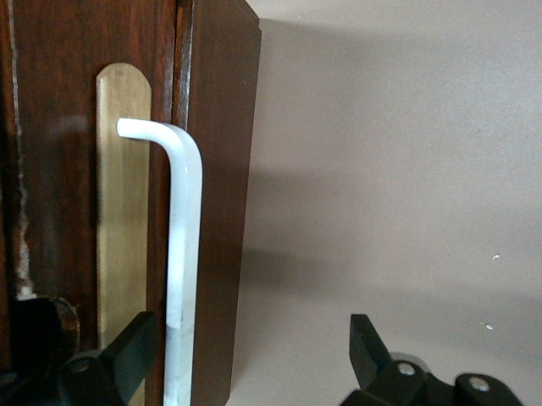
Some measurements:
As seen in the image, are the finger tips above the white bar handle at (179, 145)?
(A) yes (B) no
(B) no
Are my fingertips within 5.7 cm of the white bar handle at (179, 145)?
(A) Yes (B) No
(B) No
